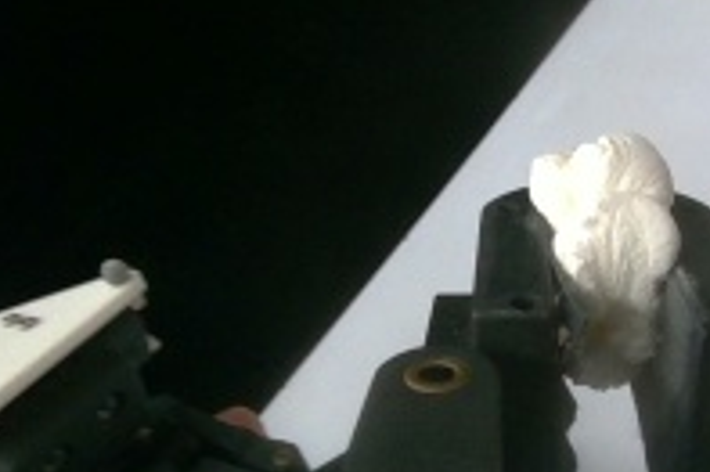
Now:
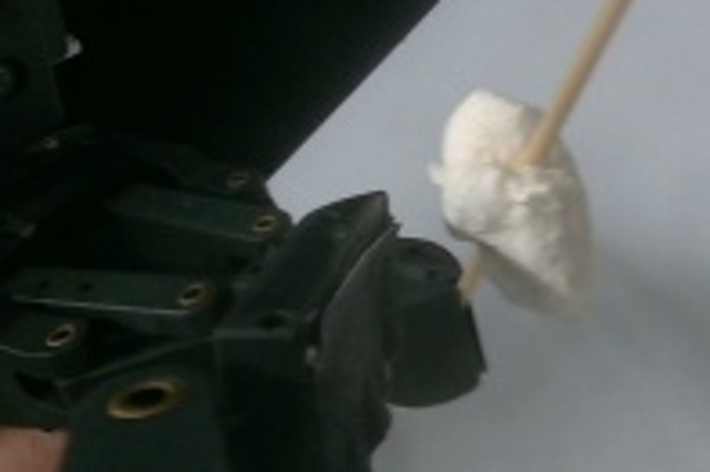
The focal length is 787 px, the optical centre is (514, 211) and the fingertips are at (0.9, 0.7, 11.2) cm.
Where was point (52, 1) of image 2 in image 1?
[138, 325]
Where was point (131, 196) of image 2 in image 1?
[204, 468]
